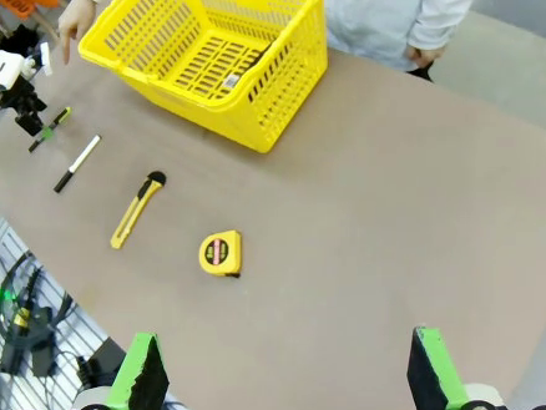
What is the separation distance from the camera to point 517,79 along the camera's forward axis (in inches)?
62.93

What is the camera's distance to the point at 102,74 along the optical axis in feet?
2.986

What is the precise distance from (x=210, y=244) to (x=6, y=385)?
2.169ft

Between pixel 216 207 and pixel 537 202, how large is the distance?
18.31 inches

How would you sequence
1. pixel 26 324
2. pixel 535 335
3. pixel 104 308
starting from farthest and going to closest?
pixel 26 324
pixel 104 308
pixel 535 335

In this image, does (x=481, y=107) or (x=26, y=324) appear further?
(x=26, y=324)

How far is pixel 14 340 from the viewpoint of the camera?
33.31 inches

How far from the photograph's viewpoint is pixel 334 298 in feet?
1.894

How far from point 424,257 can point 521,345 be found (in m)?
0.172

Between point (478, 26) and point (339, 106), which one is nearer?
point (339, 106)

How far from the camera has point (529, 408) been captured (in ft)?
3.780

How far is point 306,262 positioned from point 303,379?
0.514 ft

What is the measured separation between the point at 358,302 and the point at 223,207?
248 mm

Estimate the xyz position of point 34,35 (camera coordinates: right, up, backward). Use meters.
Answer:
(-1.692, 1.175, -2.734)

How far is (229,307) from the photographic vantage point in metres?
0.617

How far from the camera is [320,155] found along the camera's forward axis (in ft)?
2.181

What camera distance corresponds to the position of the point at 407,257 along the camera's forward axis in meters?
0.568

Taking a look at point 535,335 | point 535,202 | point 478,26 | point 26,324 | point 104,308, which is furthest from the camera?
point 478,26

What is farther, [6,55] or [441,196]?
[6,55]

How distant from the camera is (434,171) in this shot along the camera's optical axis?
0.601m

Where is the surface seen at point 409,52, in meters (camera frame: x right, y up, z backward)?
(0.273, 0.307, -0.852)

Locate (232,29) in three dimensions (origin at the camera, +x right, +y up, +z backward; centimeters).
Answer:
(-7.8, 32.6, -80.0)

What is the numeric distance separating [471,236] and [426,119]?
19.0 centimetres
